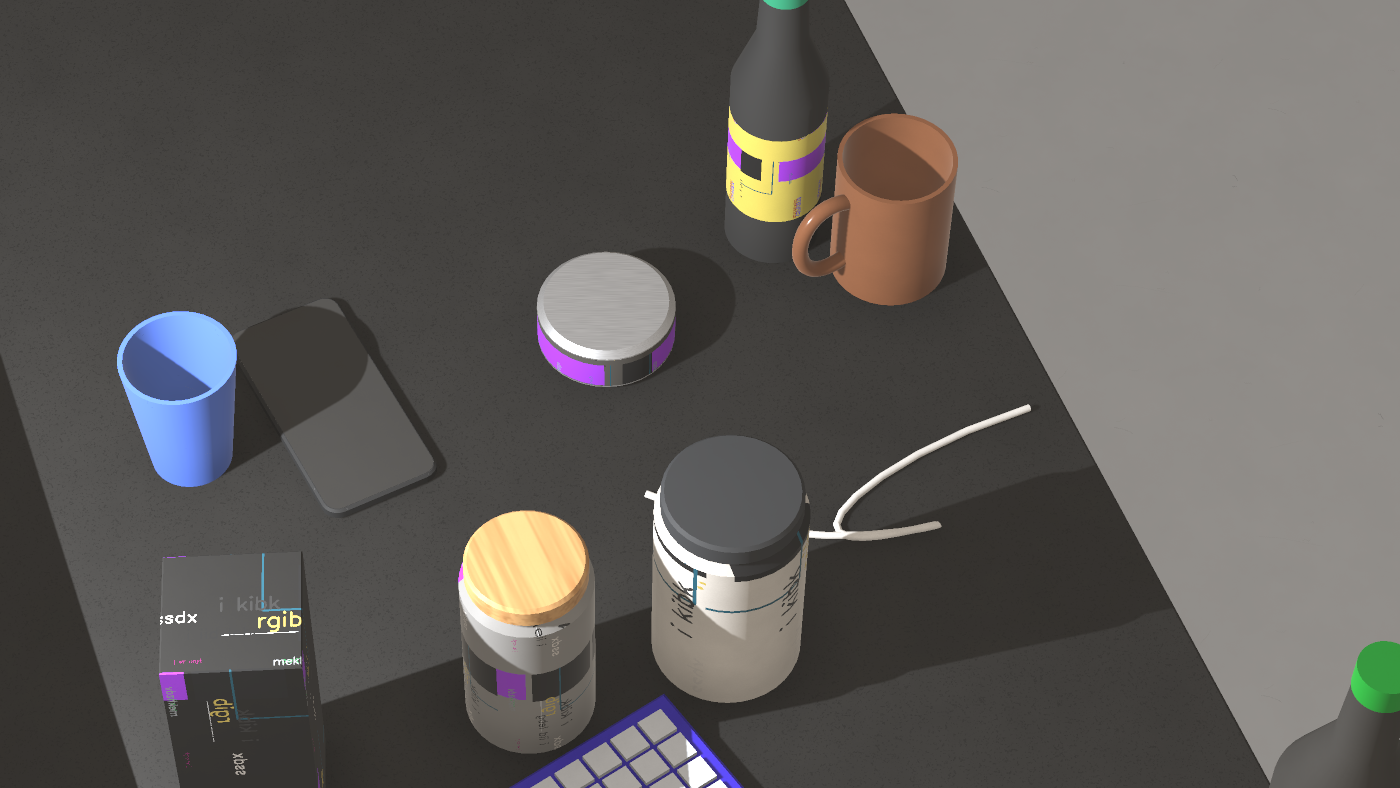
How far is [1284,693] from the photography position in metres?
2.906

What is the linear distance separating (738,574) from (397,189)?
461mm

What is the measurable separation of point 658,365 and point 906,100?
122.1 cm

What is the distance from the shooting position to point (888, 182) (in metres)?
2.187

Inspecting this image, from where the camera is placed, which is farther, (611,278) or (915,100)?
(915,100)

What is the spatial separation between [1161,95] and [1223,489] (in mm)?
463

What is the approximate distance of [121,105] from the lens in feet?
7.417

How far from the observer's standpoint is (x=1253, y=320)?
3.148 metres

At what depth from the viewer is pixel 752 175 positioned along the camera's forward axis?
2.131 meters

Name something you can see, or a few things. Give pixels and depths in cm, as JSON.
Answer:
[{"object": "jar", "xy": [528, 631], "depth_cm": 186.7}, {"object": "can", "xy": [606, 319], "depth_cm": 211.6}]

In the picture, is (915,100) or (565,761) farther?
(915,100)

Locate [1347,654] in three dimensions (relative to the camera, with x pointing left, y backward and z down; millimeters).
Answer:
(-546, -2931, 220)

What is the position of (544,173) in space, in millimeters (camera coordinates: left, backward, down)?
(100, -2233, -142)

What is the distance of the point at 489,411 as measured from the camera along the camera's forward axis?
6.941 feet

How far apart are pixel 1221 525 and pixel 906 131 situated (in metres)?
0.961

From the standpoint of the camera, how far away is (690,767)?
1946 millimetres

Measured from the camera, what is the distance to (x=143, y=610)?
2022mm

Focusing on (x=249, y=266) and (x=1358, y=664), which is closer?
(x=1358, y=664)
